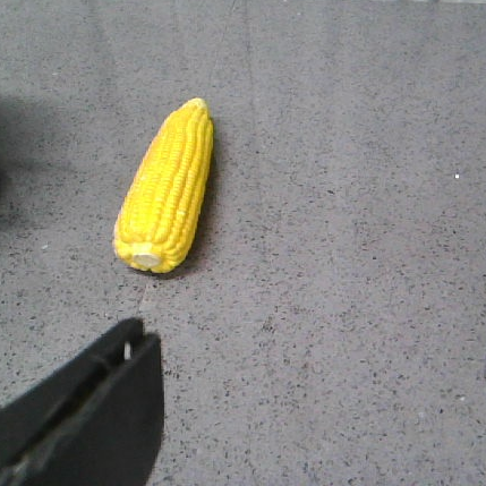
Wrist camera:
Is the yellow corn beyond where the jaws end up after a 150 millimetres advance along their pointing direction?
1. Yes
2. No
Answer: 1. Yes
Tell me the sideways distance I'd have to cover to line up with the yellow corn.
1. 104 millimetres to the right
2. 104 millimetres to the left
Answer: 2. 104 millimetres to the left
